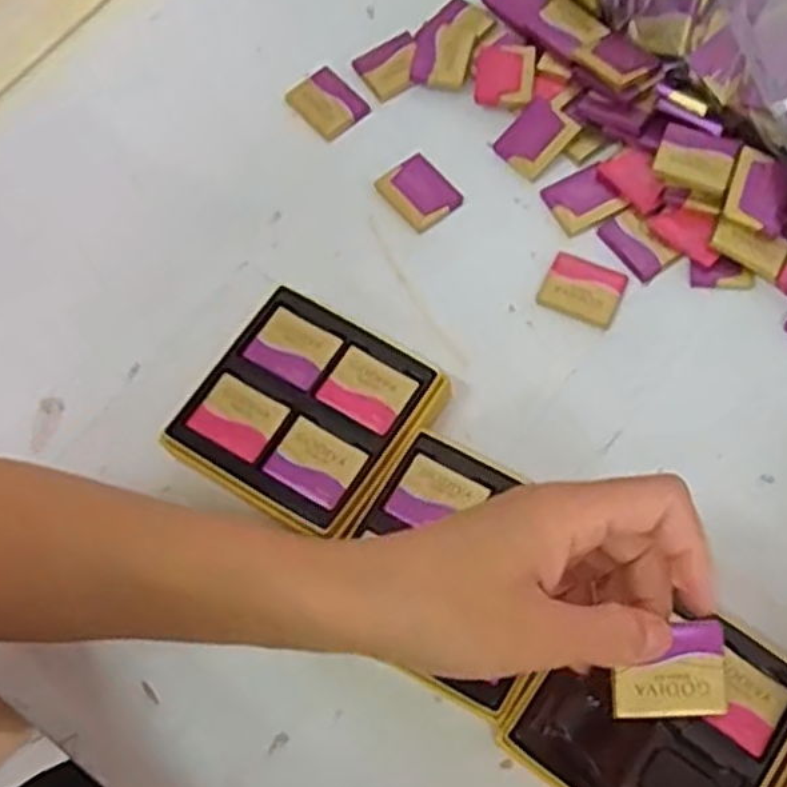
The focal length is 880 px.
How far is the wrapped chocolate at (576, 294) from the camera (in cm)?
44.9
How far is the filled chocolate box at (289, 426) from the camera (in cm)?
41.6
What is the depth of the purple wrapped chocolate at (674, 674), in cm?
30.5
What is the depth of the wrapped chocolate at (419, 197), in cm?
47.1
